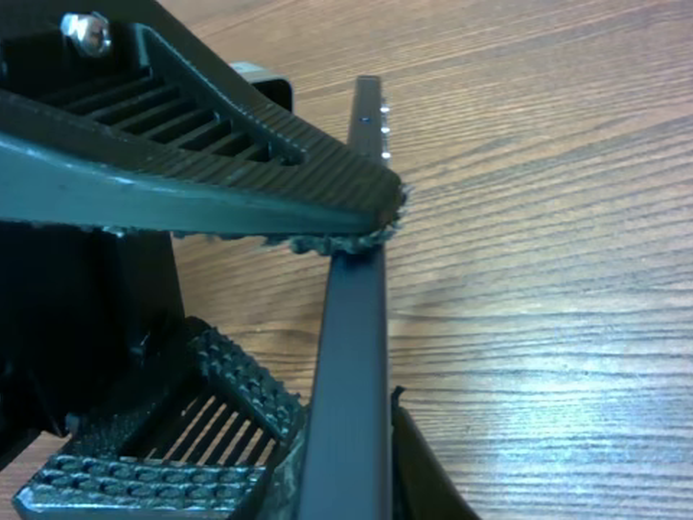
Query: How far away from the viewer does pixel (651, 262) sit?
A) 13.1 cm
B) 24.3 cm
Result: B
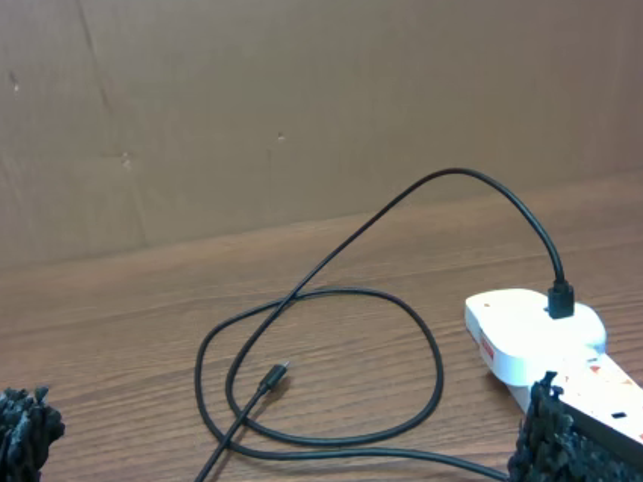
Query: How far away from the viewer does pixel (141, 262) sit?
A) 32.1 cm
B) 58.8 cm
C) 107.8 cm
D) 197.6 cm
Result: B
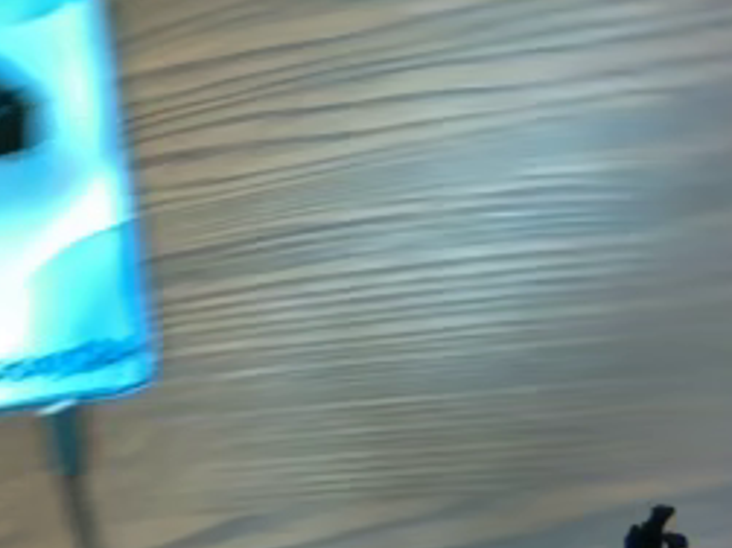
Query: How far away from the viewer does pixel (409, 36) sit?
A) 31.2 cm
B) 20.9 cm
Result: A
